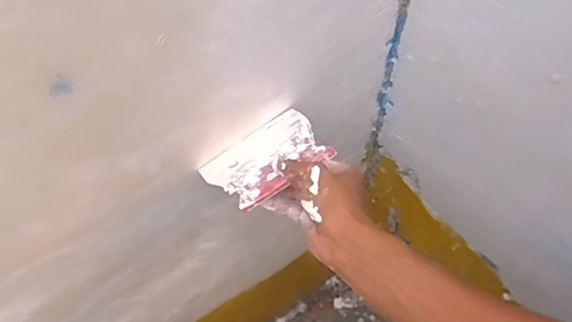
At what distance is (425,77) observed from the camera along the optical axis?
639 millimetres

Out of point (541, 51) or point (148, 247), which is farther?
point (148, 247)

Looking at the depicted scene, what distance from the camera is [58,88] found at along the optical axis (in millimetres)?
359

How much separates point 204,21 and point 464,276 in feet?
2.12

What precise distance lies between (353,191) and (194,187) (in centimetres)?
21.1

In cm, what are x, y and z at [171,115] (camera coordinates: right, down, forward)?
(-10.3, -4.1, 46.4)

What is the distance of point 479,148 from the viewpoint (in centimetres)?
62.8

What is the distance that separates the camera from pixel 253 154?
0.55m

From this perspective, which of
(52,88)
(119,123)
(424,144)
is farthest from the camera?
(424,144)

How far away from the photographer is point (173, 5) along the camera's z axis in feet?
1.21

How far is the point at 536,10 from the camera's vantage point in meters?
0.44

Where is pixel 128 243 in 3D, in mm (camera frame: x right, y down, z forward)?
(-187, 98, 611)

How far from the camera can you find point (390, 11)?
586mm

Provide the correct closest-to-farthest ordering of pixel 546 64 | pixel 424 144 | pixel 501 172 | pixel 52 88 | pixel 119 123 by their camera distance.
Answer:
pixel 52 88 < pixel 119 123 < pixel 546 64 < pixel 501 172 < pixel 424 144

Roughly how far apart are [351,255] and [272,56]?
206 millimetres

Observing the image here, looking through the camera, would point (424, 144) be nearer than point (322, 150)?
No

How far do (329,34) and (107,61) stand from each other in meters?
0.26

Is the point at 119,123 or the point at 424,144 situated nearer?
the point at 119,123

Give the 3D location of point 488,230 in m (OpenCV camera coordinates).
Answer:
(0.282, 0.097, 0.725)

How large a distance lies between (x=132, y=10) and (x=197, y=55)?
0.09 m

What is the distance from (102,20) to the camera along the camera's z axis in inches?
13.27

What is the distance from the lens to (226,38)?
1.423 ft

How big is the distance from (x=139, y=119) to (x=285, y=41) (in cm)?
15.8
